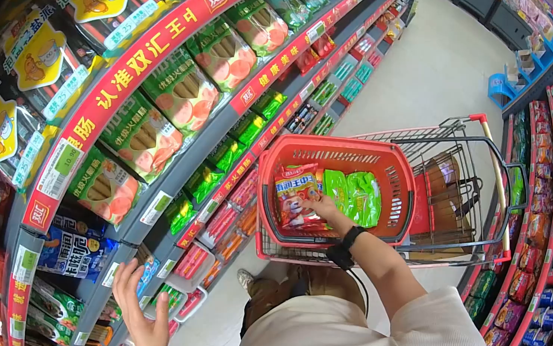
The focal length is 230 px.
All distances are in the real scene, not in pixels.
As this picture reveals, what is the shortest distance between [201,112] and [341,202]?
1.841 ft

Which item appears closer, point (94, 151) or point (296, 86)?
point (94, 151)

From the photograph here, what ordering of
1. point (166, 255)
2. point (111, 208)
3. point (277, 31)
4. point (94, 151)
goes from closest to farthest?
point (94, 151)
point (111, 208)
point (277, 31)
point (166, 255)

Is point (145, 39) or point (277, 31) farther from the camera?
point (277, 31)

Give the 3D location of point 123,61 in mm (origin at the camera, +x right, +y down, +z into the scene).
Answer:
(-181, -135, 207)

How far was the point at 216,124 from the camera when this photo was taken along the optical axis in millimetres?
462

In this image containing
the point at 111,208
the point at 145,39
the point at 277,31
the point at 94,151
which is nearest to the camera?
the point at 145,39

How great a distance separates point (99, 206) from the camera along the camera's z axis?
0.341 meters

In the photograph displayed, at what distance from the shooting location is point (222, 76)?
43.0 centimetres

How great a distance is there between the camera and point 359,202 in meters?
0.779

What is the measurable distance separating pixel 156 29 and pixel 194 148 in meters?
0.263

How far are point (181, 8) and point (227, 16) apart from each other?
0.224m

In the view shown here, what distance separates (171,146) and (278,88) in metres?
0.445

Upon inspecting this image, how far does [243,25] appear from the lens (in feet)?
1.403

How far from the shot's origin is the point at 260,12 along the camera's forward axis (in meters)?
0.433

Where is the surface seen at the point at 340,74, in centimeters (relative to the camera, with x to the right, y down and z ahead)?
(32.5, -49.5, 105.8)

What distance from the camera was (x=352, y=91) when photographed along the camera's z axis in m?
1.276

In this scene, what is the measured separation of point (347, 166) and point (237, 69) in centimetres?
52.2

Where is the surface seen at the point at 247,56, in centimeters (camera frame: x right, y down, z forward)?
(-5.9, -24.8, 44.3)

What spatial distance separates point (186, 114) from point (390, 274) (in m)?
0.479

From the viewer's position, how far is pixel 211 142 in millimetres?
473

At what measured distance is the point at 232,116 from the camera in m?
0.480

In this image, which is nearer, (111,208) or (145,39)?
(145,39)
